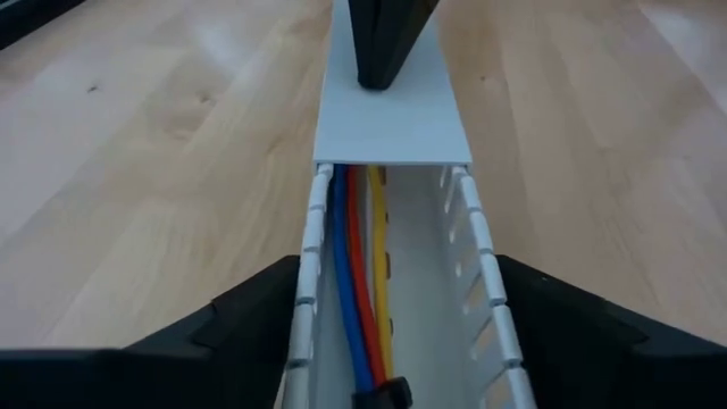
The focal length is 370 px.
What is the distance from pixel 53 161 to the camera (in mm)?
177

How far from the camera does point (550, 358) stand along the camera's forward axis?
0.260 ft

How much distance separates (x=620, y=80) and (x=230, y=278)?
0.268m

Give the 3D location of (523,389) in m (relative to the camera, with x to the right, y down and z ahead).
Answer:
(0.035, 0.040, 0.081)

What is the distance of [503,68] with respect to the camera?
0.809 feet

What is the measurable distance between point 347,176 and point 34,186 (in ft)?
0.479

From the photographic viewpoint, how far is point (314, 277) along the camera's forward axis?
92mm

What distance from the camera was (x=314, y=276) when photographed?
0.092 m

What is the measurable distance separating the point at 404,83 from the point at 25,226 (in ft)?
0.546

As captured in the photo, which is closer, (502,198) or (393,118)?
(393,118)

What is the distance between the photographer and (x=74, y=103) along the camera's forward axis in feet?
0.682

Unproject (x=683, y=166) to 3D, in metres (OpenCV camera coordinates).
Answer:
(0.163, -0.021, 0.187)

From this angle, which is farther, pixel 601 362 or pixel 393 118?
pixel 393 118

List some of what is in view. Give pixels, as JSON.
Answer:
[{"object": "cables", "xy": [361, 284]}]

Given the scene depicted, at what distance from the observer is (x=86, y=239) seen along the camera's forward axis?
149mm

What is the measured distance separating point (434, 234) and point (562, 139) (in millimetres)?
106

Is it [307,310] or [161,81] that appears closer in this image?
[307,310]

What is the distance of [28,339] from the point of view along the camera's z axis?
0.399 ft
